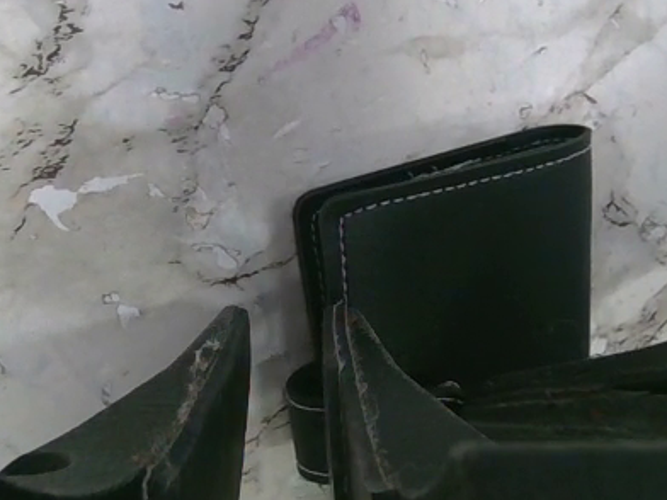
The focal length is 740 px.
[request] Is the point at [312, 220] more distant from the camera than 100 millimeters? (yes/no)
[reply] Yes.
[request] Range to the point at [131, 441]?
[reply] The depth is 81 millimeters.
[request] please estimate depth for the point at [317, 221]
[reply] 152 millimeters from the camera.
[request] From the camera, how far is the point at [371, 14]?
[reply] About 156 millimeters from the camera.
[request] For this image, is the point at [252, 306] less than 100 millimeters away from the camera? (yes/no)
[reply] No.
